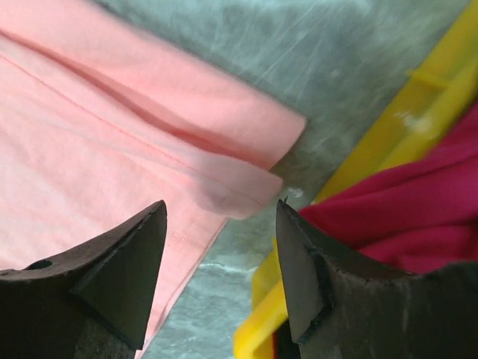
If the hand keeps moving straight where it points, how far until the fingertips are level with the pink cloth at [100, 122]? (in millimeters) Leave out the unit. 54
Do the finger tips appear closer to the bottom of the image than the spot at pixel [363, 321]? no
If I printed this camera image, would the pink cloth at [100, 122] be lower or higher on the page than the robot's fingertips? higher
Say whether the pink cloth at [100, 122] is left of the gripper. yes
